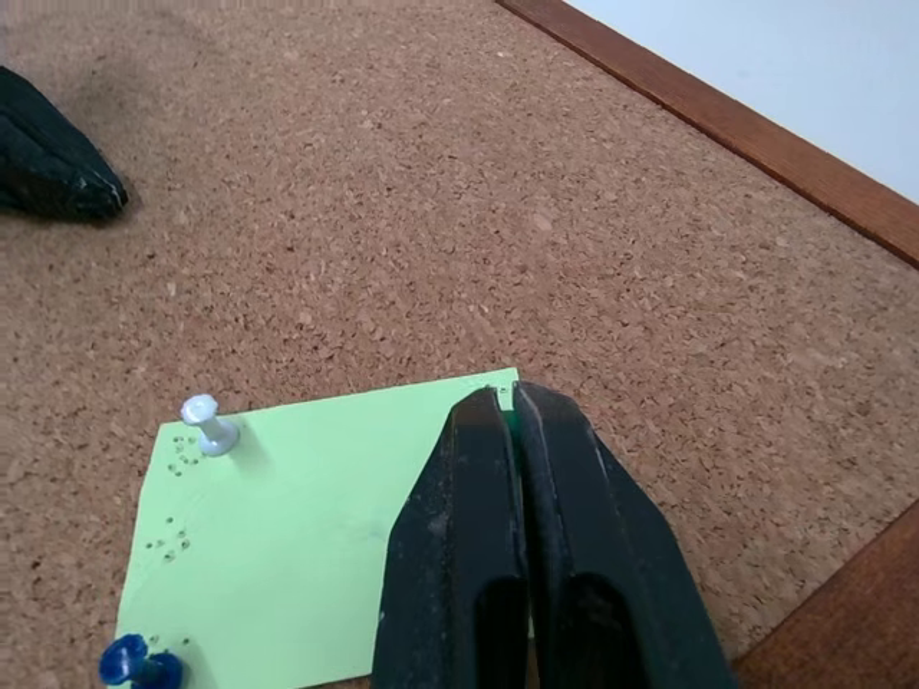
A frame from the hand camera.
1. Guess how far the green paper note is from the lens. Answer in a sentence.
Relative to the camera, the green paper note sits at a depth of 0.098m.
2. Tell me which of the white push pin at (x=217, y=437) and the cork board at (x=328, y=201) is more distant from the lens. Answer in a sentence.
Looking at the white push pin at (x=217, y=437) and the cork board at (x=328, y=201), the one further back is the cork board.
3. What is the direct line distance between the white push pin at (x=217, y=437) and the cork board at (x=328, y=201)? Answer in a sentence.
The straight-line distance between the white push pin at (x=217, y=437) and the cork board at (x=328, y=201) is 0.073m.
